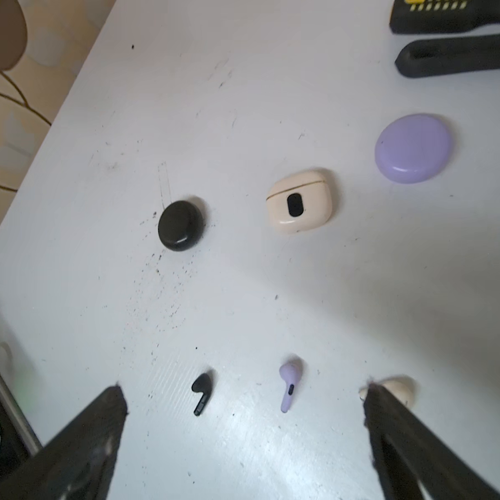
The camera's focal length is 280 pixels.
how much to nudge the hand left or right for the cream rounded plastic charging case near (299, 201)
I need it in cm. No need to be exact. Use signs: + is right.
+5
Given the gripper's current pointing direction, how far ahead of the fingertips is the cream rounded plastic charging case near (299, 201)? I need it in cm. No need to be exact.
15
